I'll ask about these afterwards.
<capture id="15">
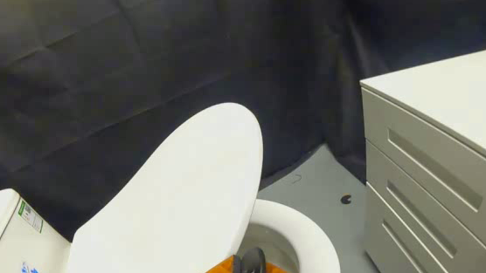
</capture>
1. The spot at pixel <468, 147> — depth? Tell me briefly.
About 9.8 in from the camera.
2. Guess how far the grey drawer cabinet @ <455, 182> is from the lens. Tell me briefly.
Around 11.4 in.
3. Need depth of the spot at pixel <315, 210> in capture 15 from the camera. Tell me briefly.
I'd say 41.1 in.
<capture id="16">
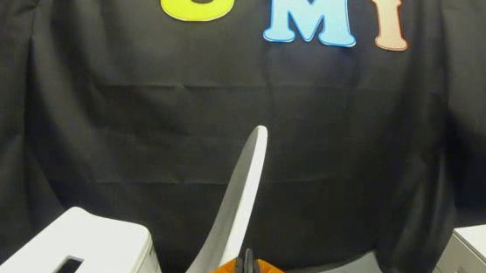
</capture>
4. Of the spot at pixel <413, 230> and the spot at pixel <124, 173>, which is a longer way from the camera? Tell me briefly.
Looks like the spot at pixel <413, 230>.
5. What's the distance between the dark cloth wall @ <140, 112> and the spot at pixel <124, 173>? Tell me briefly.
10.4 in or so.
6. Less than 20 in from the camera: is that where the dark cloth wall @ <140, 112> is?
No
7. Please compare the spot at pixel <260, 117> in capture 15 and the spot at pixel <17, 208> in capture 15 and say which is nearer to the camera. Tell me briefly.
I'd say the spot at pixel <17, 208> in capture 15.
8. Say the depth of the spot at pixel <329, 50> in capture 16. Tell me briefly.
40.4 in from the camera.
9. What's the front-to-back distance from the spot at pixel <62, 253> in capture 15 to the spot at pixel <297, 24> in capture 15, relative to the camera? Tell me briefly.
26.6 in behind.
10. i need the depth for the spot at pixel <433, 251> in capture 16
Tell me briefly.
Close to 42.0 in.
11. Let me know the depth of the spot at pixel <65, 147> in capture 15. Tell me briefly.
About 34.9 in from the camera.
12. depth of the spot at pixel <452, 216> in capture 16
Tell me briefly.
Maybe 39.6 in.
